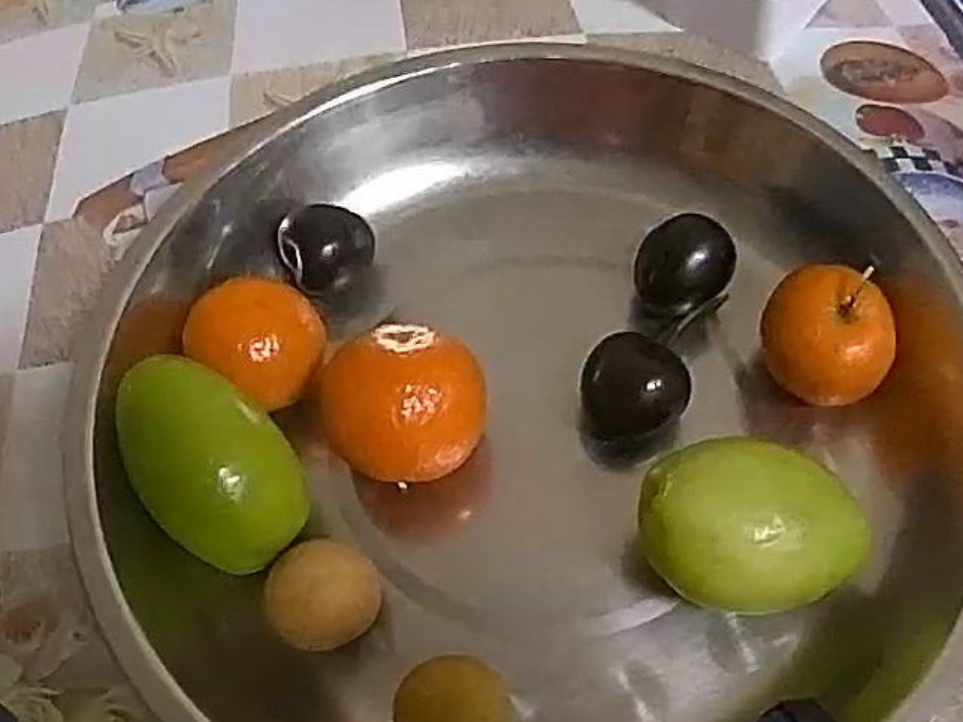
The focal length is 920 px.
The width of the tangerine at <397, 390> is 0.04 metres.
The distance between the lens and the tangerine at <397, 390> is 0.21 metres.
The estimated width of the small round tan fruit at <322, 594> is 0.03 metres.
